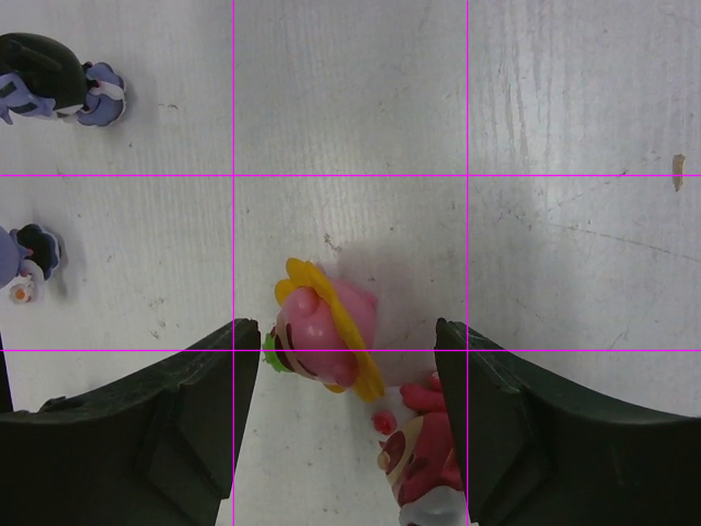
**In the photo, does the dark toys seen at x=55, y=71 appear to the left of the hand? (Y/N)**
Y.

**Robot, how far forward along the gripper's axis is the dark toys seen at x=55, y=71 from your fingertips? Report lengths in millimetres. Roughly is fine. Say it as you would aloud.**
Eighty-two millimetres.

